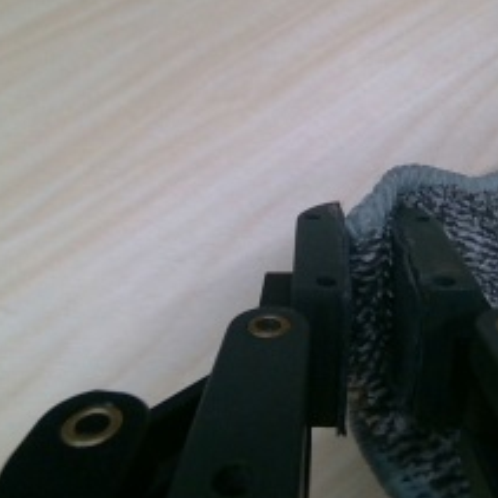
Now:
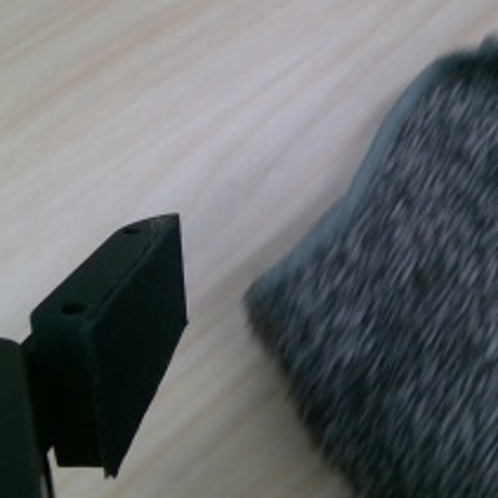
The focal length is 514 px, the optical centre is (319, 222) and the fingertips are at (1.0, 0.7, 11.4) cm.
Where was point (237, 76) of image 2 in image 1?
[460, 54]
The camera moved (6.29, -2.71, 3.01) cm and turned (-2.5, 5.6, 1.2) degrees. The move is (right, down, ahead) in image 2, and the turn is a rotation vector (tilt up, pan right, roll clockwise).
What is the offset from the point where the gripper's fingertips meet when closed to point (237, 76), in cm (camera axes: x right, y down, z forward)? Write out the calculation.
In image 1: (460, 54)
Lens distortion: small
Corrected for the turn = (460, 54) rotated by (2.5, -5.6, -1.2) degrees = (405, 30)
Shift in x = 405 − 237 = 168 px
Pixels from centre = 405 − 319 = 86 px
Depth = (focal length × move right − pixels from centre × move ahead) ÷ shift = (514 × 6.29 − 86 × 3.01) ÷ 168 = (3233.06 − 258.86) ÷ 168 = 2974.2 ÷ 168 = 17.7 cm
Right of the camera = (x − centre x) × depth ÷ focal length = (237 − 319) × 17.7 ÷ 514 = -2.8 cm
Down from the camera = (y − centre y) × depth ÷ focal length = (76 − 222) × 17.7 ÷ 514 = -5.0 cm
From the fingertips = (right, down, depth) − fingertips = (-2.8, -5.0, 17.7) − (1.0, 0.7, 11.4) = (-3.8, -5.7, 6.3) cm
Between the fingers? no
